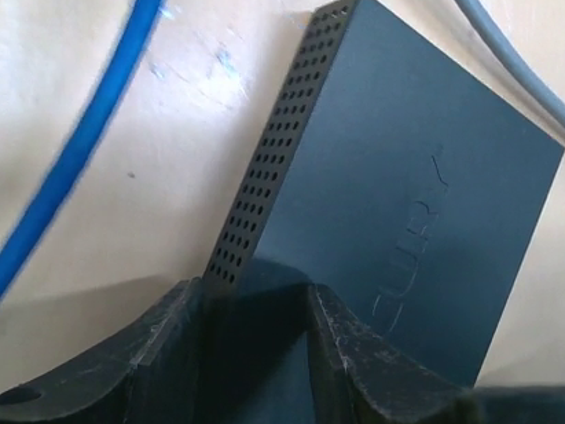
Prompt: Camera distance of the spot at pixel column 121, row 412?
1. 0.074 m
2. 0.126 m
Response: 1

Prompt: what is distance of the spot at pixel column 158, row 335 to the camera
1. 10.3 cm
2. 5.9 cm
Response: 1

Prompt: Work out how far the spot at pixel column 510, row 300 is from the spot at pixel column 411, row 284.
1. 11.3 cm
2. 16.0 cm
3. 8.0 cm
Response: 3

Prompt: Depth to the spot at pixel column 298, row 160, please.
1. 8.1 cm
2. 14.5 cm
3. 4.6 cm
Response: 2

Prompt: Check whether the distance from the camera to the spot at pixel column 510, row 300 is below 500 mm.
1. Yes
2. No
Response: 1

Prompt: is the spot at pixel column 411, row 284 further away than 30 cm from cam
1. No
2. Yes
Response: 1

